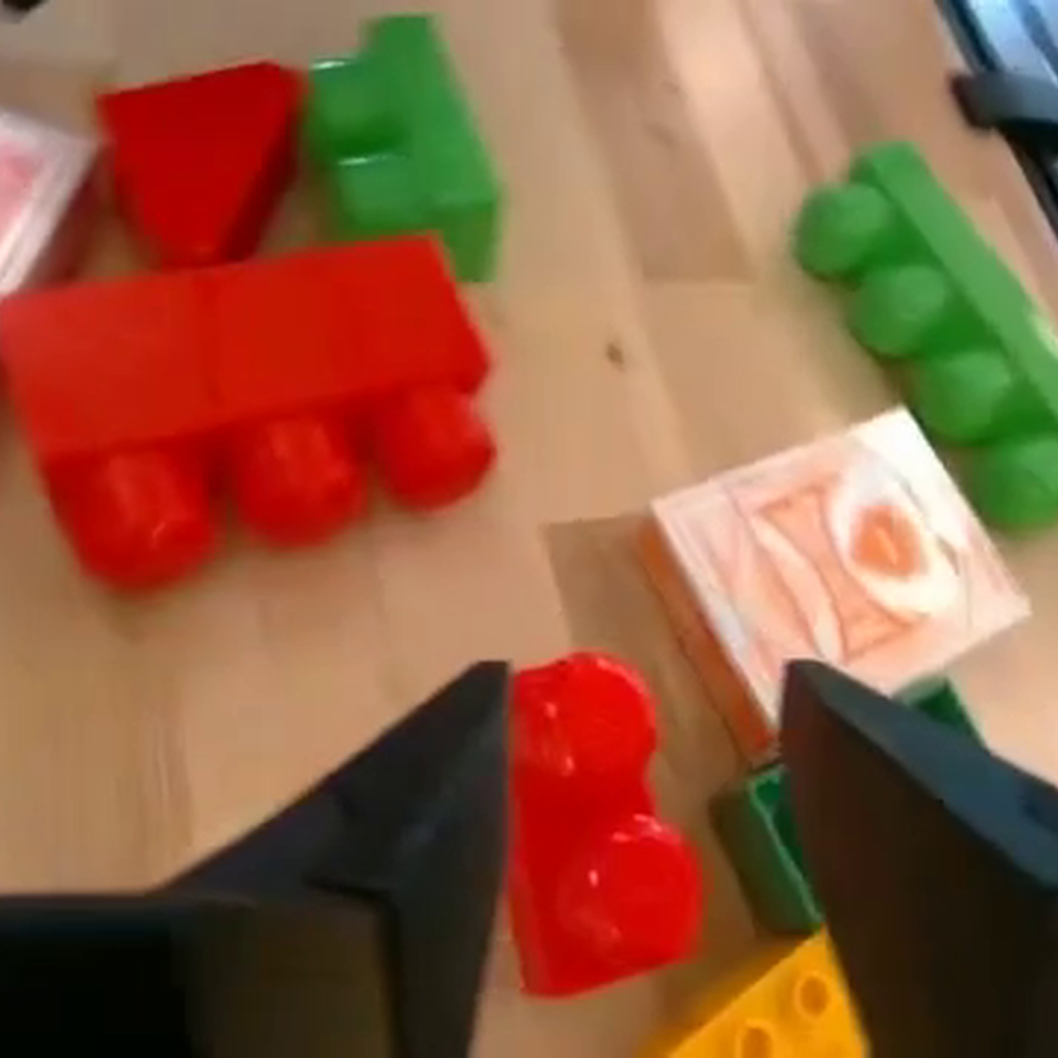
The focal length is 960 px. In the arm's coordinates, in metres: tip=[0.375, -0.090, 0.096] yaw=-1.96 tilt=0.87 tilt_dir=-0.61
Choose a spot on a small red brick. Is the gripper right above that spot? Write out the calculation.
Small red brick: pixel (586, 818)
Where the gripper would land: (523, 834)
Offset right in the image: about 0.012 m
Offset up in the image: about 0.003 m
Image right, in the arm's axes = (cos(yaw), sin(yaw)) = (cos(-1.96), sin(-1.96)) = (-0.379, -0.925)
Image up, in the arm's axes = (-sin(yaw), cos(yaw)) = (0.925, -0.379)
Move = offset right * image right + offset up * image up = 0.012 * (-0.379, -0.925) + 0.003 * (0.925, -0.379) = (-0.002, -0.012) m
New position = tip + move = (0.375, -0.090) + (-0.002, -0.012) = (0.373, -0.102) m
Length of the move = sqrt((-0.002)^2 + (-0.012)^2) = 0.012 m
Lined up (within 0.02 m)? 0.012 < 0.02, so yes
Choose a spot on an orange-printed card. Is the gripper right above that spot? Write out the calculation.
Orange-printed card: pixel (874, 565)
Where the gripper would land: (523, 834)
Offset right in the image: about 0.093 m
Offset up in the image: about 0.075 m
Image right, in the arm's axes = (cos(yaw), sin(yaw)) = (cos(-1.96), sin(-1.96)) = (-0.379, -0.925)
Image up, in the arm's axes = (-sin(yaw), cos(yaw)) = (0.925, -0.379)
Move = offset right * image right + offset up * image up = 0.093 * (-0.379, -0.925) + 0.075 * (0.925, -0.379) = (0.034, -0.114) m
New position = tip + move = (0.375, -0.090) + (0.034, -0.114) = (0.409, -0.204) m
Length of the move = sqrt(0.034^2 + (-0.114)^2) = 0.119 m
Lined up (within 0.02 m)? 0.119 >= 0.02, so no
